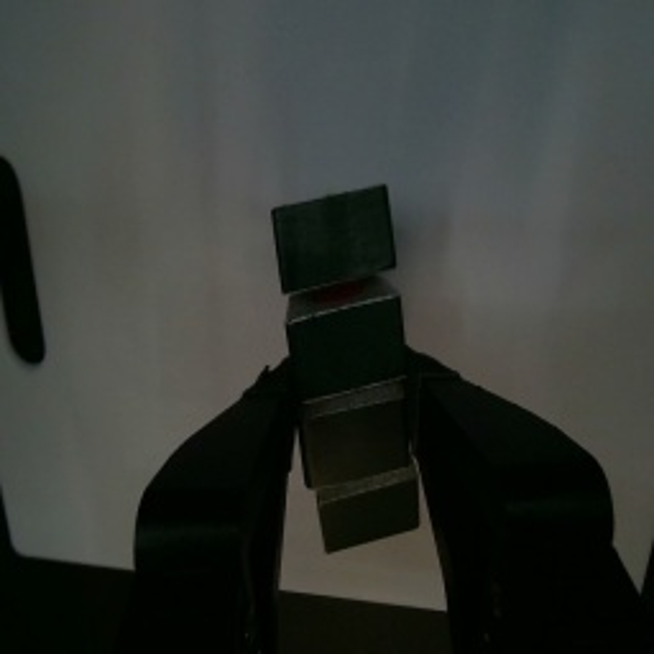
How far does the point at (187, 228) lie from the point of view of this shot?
0.186 m
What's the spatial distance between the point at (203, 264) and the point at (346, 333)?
0.106 m
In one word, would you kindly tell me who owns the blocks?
Unknown
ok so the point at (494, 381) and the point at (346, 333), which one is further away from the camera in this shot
the point at (494, 381)
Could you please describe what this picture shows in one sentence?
In a dimly lit view, a black two-fingered gripper is positioned around a stack or row of four dark, block-like objects against a pale surface.
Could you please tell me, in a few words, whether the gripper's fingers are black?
Yes, they look black.
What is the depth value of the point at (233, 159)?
0.178 m
